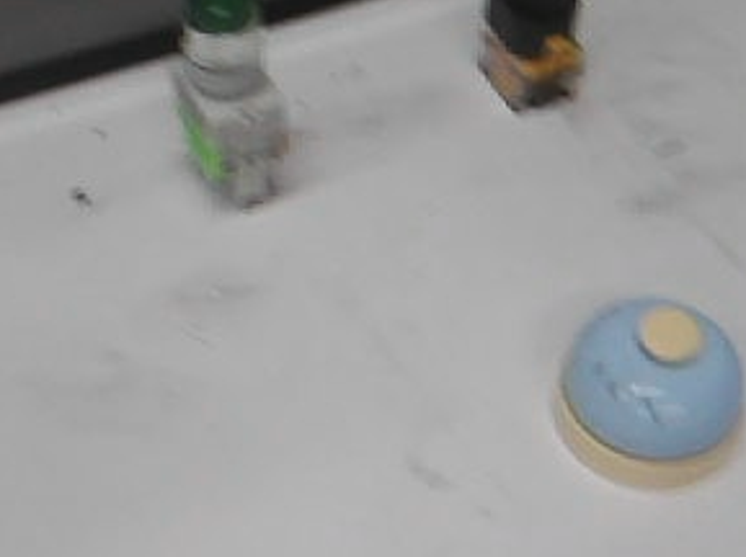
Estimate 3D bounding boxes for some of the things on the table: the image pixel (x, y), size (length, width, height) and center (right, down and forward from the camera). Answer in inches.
blue round button: [651, 377], [2.2, 1.6, 1.7], [3.5, 1.5, 16.1] in

